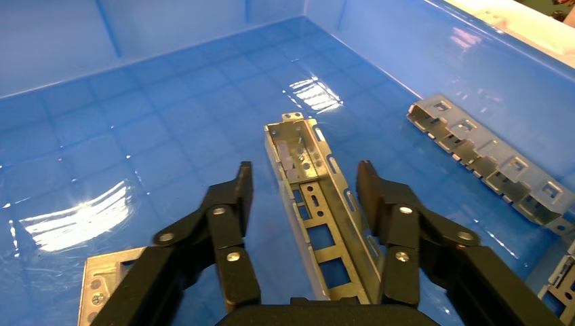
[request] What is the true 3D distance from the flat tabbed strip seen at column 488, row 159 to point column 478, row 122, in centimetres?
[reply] 3.6 cm
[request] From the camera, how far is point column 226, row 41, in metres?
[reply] 0.280 m
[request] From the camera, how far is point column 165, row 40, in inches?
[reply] 9.9 in
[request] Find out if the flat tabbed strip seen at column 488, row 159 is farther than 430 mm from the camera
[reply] No
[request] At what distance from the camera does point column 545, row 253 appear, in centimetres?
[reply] 17.9 cm
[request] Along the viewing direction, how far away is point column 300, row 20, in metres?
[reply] 0.318 m
